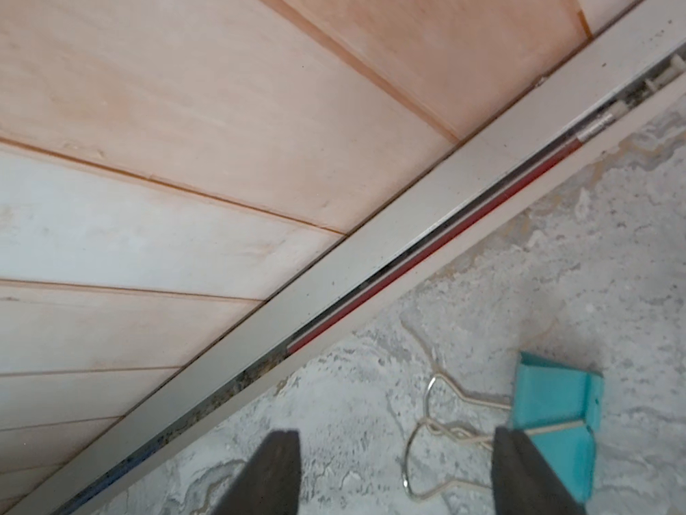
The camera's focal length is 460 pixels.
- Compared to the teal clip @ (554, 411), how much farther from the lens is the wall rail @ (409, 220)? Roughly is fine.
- 61 mm
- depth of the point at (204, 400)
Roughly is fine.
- 267 mm
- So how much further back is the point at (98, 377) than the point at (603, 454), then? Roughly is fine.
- 134 mm
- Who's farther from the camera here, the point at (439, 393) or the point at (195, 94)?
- the point at (439, 393)
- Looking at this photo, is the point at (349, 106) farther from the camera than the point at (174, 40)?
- yes
